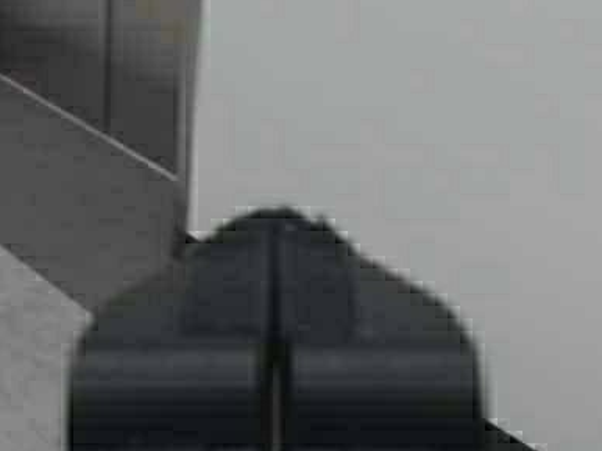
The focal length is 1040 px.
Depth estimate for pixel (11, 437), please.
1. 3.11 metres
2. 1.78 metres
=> 2.
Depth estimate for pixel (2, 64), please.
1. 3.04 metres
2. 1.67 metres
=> 1.
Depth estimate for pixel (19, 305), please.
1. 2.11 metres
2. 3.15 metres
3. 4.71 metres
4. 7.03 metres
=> 1.
